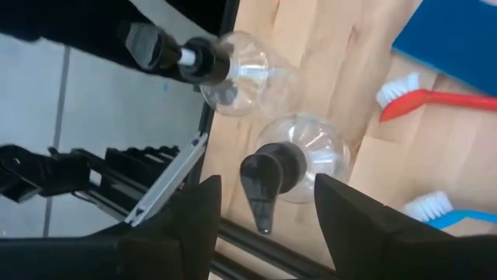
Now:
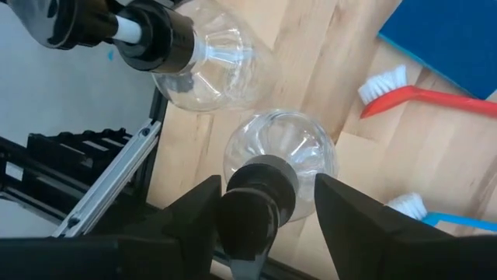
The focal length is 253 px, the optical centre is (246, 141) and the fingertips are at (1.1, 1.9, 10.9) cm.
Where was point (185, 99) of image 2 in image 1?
[226, 107]
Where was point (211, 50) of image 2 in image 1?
[243, 69]
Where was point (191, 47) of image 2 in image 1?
[227, 67]
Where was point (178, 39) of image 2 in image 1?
[219, 62]
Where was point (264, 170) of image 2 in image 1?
[280, 145]
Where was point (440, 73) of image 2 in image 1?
[452, 76]
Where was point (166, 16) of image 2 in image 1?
[211, 47]
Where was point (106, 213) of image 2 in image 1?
[162, 209]
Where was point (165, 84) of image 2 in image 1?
[210, 95]
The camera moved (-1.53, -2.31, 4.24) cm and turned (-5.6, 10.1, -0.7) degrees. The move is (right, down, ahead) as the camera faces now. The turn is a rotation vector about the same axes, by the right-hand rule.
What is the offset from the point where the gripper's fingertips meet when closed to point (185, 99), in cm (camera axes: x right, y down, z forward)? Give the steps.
Same point in image 1: (226, 107)
Lens distortion: small
With the camera's turn undone = (226, 107) rotated by (5.6, -10.1, 0.7) degrees = (180, 79)
Parallax in y = 79 - 99 = -20 px
Pixels from centre = 79 - 141 = -62 px
Depth = (focal length × move down - pixels from centre × move ahead) / parallax = (253 × (-2.31) - (-62) × 4.24) / (-20) = (-584.43 - (-262.88)) / (-20) = -321.55 / (-20) = 16.1 cm
Right of the camera = (x - centre x) × depth / focal length = (185 - 246) × 16.1 / 253 = -3.9 cm
Down from the camera = (y - centre y) × depth / focal length = (99 - 141) × 16.1 / 253 = -2.7 cm
From the fingertips = (right, down, depth) - fingertips = (-3.9, -2.7, 16.1) - (1.1, 1.9, 10.9) = (-5.0, -4.6, 5.2) cm
Would the fingertips close on that exact spot? no
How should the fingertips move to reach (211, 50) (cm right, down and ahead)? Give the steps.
Same point in image 1: (243, 69)
Lens distortion: small
With the camera's turn undone = (243, 69) rotated by (5.6, -10.1, 0.7) degrees = (198, 39)
Parallax in x = 198 - 211 = -13 px
Pixels from centre = 198 - 246 = -48 px
Depth = (focal length × move right - pixels from centre × move ahead) / parallax = (253 × (-1.53) - (-48) × 4.24) / (-13) = (-387.09 - (-203.52)) / (-13) = -183.57 / (-13) = 14.1 cm
Right of the camera = (x - centre x) × depth / focal length = (211 - 246) × 14.1 / 253 = -2.0 cm
Down from the camera = (y - centre y) × depth / focal length = (50 - 141) × 14.1 / 253 = -5.1 cm
From the fingertips = (right, down, depth) - fingertips = (-2.0, -5.1, 14.1) - (1.1, 1.9, 10.9) = (-3.1, -7.0, 3.2) cm
Would the fingertips close on that exact spot? no
